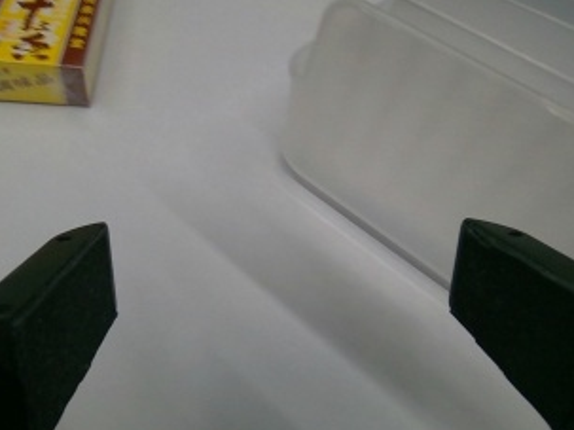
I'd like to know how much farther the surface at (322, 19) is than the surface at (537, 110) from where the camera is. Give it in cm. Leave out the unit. 2.1
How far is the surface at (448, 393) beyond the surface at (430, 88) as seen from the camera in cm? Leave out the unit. 3.4
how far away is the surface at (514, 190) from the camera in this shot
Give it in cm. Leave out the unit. 13.1
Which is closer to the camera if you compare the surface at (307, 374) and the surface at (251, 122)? surface at (307, 374)
